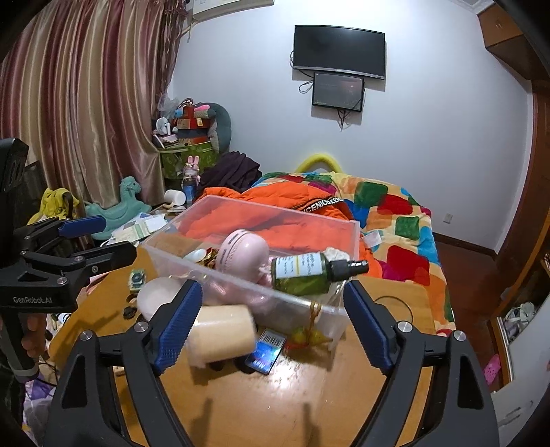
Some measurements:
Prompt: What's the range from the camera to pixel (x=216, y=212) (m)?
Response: I'd say 0.365 metres.

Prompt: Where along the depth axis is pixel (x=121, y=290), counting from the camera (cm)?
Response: Depth: 25.8 centimetres.

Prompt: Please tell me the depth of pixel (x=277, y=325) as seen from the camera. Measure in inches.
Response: 8.5 inches or so.

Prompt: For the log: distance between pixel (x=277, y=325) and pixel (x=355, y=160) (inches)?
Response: ~66.8 inches

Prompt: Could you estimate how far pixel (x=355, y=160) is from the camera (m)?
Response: The depth is 1.610 metres.

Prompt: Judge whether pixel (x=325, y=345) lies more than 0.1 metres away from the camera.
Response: Yes

